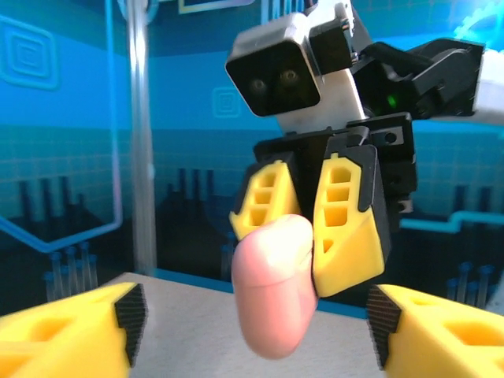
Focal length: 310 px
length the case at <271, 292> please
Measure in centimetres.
I'd put the case at <271, 292> at 4.9 centimetres.
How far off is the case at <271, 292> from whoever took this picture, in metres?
I'd estimate 0.101 metres.
